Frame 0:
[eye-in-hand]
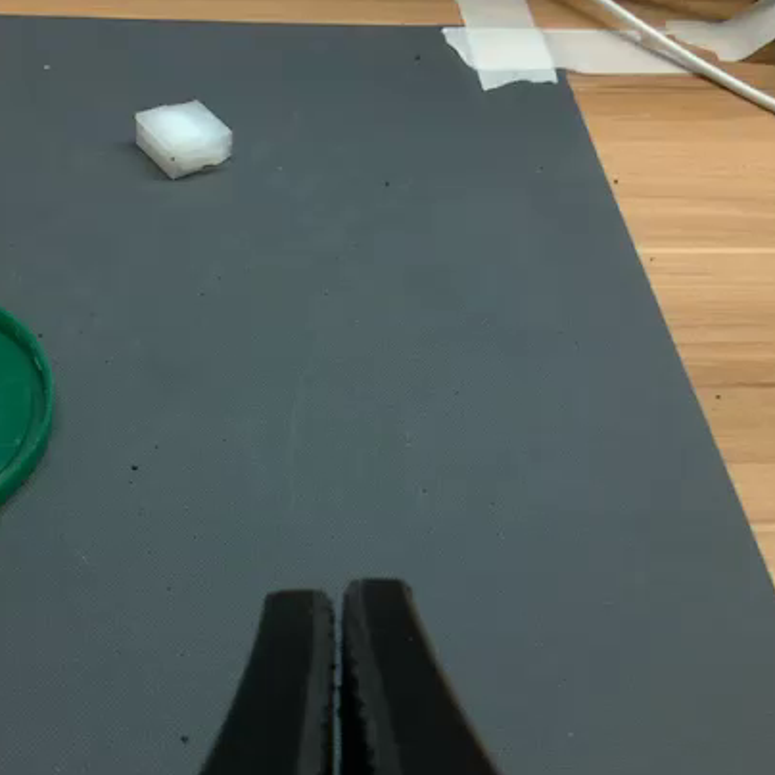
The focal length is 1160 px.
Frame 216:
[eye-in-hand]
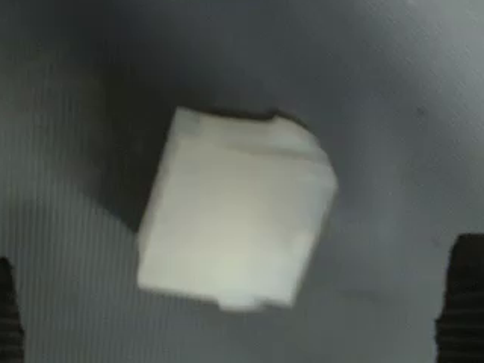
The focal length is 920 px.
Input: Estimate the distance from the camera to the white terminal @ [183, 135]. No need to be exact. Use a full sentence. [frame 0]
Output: The distance from the camera to the white terminal @ [183, 135] is 37 centimetres.
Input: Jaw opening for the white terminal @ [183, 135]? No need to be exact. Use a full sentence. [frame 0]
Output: To grasp the white terminal @ [183, 135], the gripper must open about 3 centimetres.
